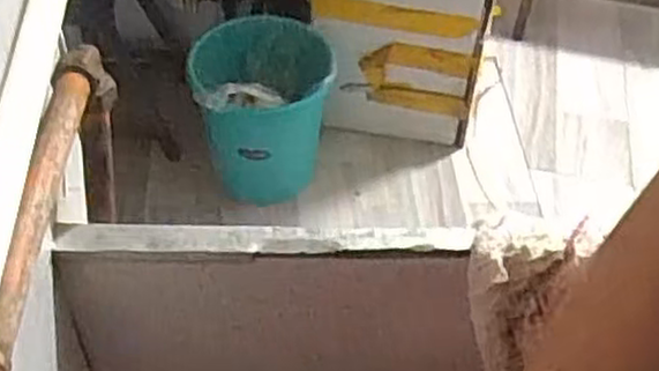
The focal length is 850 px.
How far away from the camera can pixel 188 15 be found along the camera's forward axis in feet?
4.931

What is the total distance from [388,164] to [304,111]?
297 millimetres

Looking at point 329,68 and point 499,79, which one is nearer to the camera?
point 329,68

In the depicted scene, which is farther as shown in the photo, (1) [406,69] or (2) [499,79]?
(2) [499,79]

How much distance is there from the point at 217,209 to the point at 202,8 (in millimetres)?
364

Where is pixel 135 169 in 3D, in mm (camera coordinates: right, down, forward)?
(-349, -29, 1510)

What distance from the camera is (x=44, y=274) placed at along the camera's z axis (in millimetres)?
515

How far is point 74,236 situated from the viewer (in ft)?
1.699

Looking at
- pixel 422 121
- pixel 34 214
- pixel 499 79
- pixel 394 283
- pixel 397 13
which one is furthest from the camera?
pixel 499 79

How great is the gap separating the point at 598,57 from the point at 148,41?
96.5 centimetres

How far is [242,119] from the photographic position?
135.7 centimetres

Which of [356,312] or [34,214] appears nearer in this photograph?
[34,214]

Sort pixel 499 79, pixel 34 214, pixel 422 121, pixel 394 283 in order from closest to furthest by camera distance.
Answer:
1. pixel 34 214
2. pixel 394 283
3. pixel 422 121
4. pixel 499 79

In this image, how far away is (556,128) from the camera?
1.754 meters

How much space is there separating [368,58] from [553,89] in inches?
19.39

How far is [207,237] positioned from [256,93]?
32.78 inches

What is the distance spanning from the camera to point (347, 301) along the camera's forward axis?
0.627 m

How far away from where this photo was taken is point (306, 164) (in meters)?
1.472

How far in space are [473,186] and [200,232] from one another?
108.5cm

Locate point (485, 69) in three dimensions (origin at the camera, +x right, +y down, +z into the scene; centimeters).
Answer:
(32.3, -24.2, 178.4)

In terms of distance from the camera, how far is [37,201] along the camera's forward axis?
1.231ft

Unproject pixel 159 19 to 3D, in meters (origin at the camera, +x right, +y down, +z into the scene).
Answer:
(-0.305, -0.298, 1.488)

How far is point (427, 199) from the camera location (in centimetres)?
159.1
